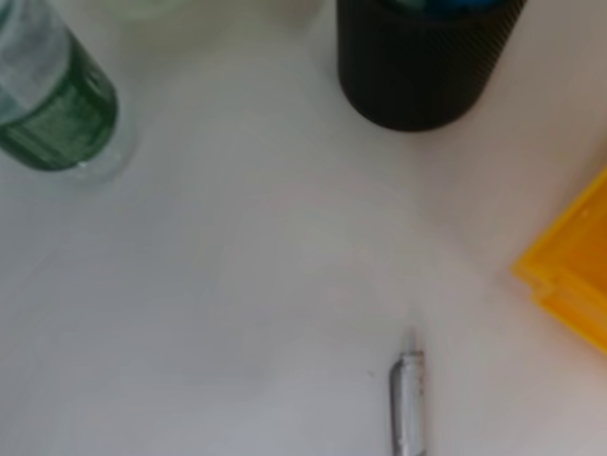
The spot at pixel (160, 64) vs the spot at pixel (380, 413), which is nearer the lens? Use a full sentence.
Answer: Between the spot at pixel (160, 64) and the spot at pixel (380, 413), the one that comes first in depth is the spot at pixel (380, 413).
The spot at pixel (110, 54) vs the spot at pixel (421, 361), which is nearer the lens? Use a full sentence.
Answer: Between the spot at pixel (110, 54) and the spot at pixel (421, 361), the one that comes first in depth is the spot at pixel (421, 361).
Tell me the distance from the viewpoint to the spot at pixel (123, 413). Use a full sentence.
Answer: The camera's distance to the spot at pixel (123, 413) comes out to 27.2 cm.
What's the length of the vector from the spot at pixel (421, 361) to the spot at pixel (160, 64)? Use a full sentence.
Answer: As the crow flies, the spot at pixel (421, 361) to the spot at pixel (160, 64) is 20.7 cm.
